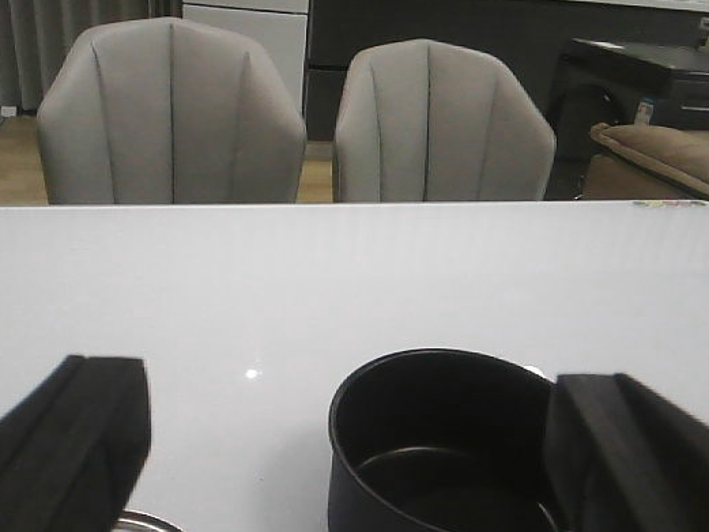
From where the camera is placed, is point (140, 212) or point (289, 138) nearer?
point (140, 212)

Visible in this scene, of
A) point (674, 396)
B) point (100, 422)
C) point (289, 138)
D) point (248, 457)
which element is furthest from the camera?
point (289, 138)

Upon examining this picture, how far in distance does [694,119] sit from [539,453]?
1875 millimetres

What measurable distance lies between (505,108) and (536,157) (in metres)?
0.125

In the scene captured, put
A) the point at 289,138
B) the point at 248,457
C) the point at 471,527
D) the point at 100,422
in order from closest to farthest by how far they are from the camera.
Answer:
1. the point at 100,422
2. the point at 471,527
3. the point at 248,457
4. the point at 289,138

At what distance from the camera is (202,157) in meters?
1.357

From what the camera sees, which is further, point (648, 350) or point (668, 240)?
point (668, 240)

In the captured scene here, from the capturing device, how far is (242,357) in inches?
23.60

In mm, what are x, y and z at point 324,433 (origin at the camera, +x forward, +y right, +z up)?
(516, -23, -129)

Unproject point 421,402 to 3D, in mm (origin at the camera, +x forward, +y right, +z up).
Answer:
(489, 49, -99)

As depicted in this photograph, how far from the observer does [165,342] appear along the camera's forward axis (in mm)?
610

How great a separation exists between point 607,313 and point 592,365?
4.53 inches

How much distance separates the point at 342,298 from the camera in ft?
2.341

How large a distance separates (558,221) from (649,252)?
0.132 metres

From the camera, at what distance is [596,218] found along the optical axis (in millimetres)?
1006

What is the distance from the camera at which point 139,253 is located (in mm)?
759

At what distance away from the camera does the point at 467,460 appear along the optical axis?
0.494 m

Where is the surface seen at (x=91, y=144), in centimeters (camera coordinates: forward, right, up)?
(124.5, -49.0, 22.6)

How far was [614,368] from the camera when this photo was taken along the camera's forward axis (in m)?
0.645

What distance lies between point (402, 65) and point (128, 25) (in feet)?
1.811

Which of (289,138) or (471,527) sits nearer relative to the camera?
(471,527)

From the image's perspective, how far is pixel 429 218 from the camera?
0.940 m

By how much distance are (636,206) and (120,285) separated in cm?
79.3
